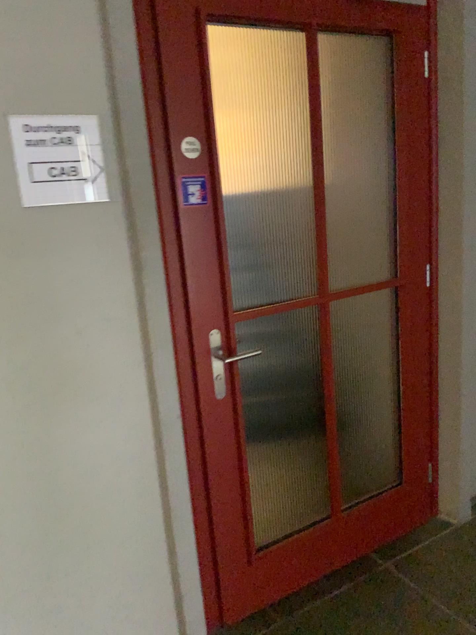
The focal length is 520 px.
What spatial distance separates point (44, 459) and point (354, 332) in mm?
1533

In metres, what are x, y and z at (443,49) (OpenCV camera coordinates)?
(0.76, -0.95, 1.92)

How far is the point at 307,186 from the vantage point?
1.78 meters

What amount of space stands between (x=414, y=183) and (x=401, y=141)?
0.57ft

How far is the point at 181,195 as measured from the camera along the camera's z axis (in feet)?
5.08

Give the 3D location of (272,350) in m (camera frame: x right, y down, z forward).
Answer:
(0.12, 0.14, 1.82)

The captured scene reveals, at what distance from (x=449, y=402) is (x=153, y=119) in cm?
165

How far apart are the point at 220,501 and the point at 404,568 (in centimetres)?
85

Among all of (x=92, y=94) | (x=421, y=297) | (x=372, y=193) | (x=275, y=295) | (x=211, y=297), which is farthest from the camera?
(x=372, y=193)

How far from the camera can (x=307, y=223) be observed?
1.80 meters

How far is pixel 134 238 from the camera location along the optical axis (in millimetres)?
1422

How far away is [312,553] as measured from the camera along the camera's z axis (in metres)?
2.01

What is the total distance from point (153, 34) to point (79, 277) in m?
0.71

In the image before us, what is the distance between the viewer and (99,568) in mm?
1520

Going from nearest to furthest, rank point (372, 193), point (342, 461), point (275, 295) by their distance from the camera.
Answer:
point (275, 295) < point (372, 193) < point (342, 461)

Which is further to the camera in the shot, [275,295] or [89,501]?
[275,295]

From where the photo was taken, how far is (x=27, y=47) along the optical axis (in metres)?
1.23

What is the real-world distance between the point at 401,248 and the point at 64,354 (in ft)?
4.38

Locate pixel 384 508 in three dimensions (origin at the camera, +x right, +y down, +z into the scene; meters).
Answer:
(0.62, 0.83, 2.20)

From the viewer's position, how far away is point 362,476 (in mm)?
2594

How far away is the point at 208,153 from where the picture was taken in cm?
155

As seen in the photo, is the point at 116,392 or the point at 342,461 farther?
the point at 342,461

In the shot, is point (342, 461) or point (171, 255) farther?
point (342, 461)
